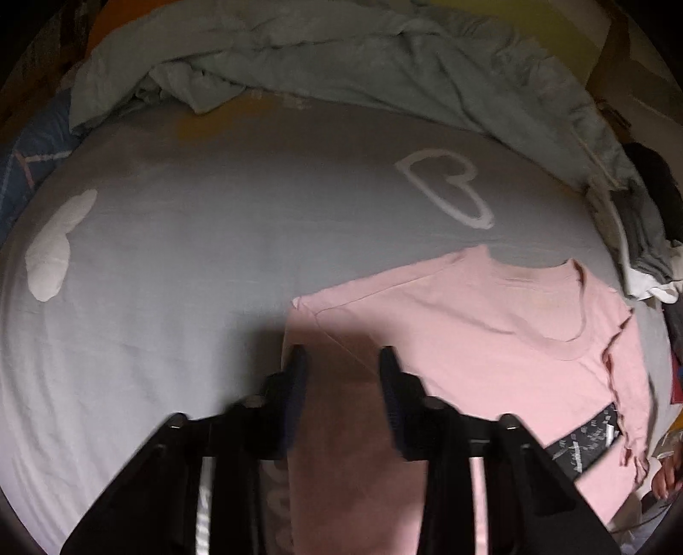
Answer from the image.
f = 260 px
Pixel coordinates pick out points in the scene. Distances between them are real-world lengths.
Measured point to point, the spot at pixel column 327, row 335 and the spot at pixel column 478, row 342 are 0.098 metres apart.
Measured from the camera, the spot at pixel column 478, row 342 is 0.152 metres away.
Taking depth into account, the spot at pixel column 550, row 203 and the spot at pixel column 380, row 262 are 0.327 metres apart.
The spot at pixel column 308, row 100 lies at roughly 0.307 metres from the camera.
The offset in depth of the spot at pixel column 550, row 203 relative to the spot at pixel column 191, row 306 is 0.149 metres.
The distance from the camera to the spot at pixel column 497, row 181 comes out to 0.279 metres.
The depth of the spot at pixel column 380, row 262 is 0.178 metres.
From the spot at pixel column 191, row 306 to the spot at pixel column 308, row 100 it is 0.328 metres.
